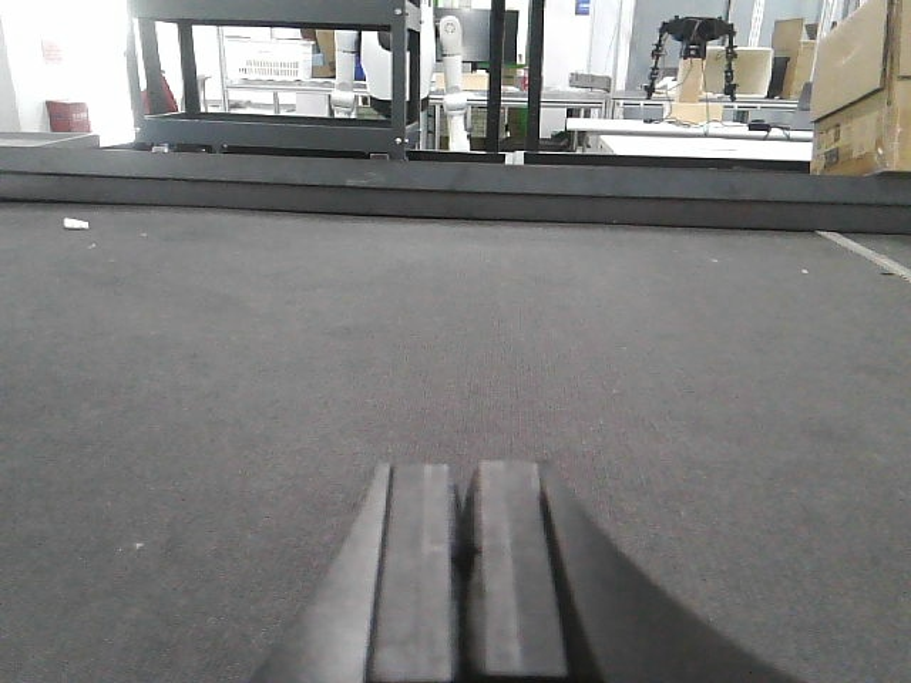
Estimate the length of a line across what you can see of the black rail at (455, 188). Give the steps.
Physical size ≈ 7.6 cm
Opposite edges: (454, 218), (456, 164)
Size in pixels = √((456 - 454)² + (218 - 164)²) = 54 px
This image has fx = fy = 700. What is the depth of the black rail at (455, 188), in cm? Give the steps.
Distance from the camera = focal length × physical size / size in pixels = 700 × 7.6 / 54 = 98.5 cm
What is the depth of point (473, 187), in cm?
99.9
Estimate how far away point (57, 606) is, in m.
0.301
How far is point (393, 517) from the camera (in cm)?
9.9
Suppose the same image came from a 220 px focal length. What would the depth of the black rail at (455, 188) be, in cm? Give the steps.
Distance from the camera = focal length × physical size / size in pixels = 220 × 7.6 / 54 = 31.0 cm
